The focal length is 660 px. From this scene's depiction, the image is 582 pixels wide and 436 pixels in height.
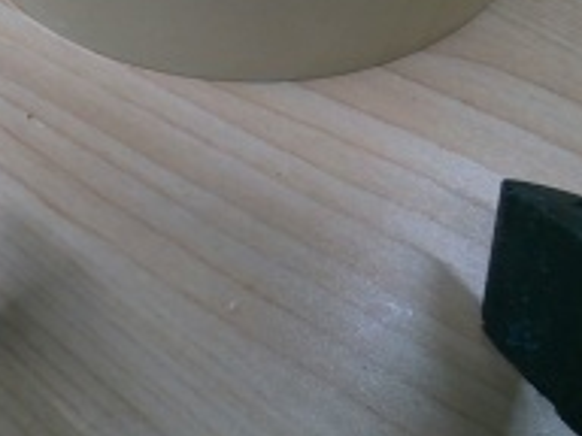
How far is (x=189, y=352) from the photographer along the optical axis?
0.100 meters

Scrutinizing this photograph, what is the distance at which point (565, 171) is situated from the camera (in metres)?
0.124

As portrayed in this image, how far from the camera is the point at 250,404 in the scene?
0.322 ft

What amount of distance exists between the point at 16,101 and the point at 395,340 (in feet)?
0.254

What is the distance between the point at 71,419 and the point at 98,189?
0.038 metres

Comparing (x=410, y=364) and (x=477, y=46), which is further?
(x=477, y=46)

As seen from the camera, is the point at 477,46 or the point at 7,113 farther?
the point at 477,46

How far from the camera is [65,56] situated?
0.120 metres

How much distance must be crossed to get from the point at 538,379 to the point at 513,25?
0.079 meters

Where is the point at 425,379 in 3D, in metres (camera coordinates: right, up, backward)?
(0.019, -0.024, -0.104)

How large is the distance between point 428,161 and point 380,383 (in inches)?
1.60

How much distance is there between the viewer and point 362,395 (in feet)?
0.334

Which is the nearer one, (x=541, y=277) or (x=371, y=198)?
(x=541, y=277)

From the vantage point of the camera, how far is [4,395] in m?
0.093

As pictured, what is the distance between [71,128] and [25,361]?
0.042 metres

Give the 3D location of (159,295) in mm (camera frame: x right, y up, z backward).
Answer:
(-21, -12, -103)

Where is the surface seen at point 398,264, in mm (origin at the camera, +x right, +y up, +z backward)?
(17, -7, -112)

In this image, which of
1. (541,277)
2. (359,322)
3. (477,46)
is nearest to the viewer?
(541,277)

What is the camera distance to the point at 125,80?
0.120 meters

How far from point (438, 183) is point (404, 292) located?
0.022 metres

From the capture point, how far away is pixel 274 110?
0.121m

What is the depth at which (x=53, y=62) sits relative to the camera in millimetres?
119

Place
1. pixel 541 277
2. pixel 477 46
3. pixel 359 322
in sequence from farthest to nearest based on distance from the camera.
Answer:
pixel 477 46
pixel 359 322
pixel 541 277
